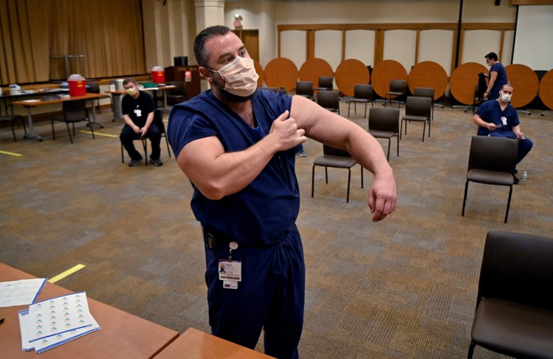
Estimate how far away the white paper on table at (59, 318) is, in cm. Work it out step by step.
Opposite edges: (20, 335), (89, 307)
Actual size ≈ 25.6 cm
Apparent size = √((89 − 20)² + (335 − 307)²) = 74 px
Focal length ≈ 450 px
Distance from the camera = focal length × actual size / apparent size = 450 × 25.6 / 74 = 155.7 cm
